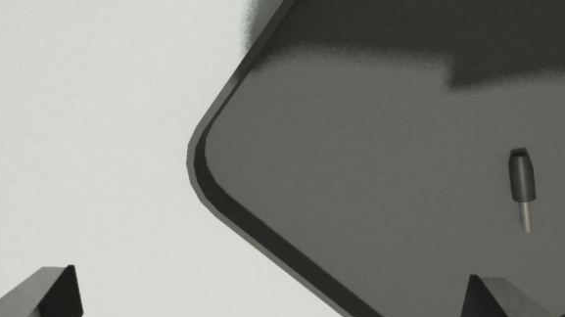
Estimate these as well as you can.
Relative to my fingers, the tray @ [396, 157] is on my right.
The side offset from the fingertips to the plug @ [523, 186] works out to 0.116 m to the right.
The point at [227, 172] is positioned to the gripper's left.
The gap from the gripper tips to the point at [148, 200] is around 0.190 m.
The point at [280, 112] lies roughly 0.144 m from the fingertips.
